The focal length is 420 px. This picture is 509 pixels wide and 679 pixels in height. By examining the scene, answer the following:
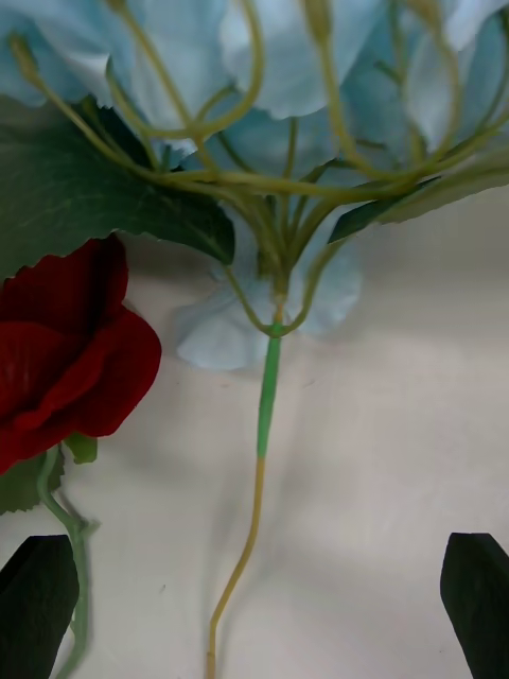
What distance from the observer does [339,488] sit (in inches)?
6.22

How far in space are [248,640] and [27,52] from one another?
0.225 metres

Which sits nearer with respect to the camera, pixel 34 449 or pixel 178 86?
pixel 178 86

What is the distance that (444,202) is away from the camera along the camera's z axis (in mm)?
119

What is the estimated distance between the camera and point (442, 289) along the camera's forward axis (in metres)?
0.132

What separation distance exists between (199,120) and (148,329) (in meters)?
0.091

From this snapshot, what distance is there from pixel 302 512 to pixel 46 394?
106 millimetres

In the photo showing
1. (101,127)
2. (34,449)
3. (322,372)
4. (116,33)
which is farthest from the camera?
(322,372)

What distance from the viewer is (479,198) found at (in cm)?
12.3

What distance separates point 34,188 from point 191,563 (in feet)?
0.542

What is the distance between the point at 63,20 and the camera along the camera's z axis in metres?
0.072

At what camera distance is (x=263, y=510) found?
0.554ft

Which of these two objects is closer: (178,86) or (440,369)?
(178,86)

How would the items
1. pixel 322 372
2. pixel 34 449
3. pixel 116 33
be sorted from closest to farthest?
pixel 116 33 < pixel 34 449 < pixel 322 372

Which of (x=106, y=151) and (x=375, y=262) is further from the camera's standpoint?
(x=375, y=262)

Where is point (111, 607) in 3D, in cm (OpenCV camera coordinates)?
(-6.8, 13.2, 20.4)

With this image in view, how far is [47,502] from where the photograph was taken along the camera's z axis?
0.624 feet

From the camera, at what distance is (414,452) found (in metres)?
0.147

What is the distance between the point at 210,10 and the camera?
6.7 centimetres

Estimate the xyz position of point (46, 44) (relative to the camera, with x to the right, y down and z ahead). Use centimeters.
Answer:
(-4.1, -5.9, 8.2)

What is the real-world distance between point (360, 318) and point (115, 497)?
133 mm

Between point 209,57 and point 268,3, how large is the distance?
13 millimetres

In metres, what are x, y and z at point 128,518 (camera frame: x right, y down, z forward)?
(-0.054, 0.080, 0.188)
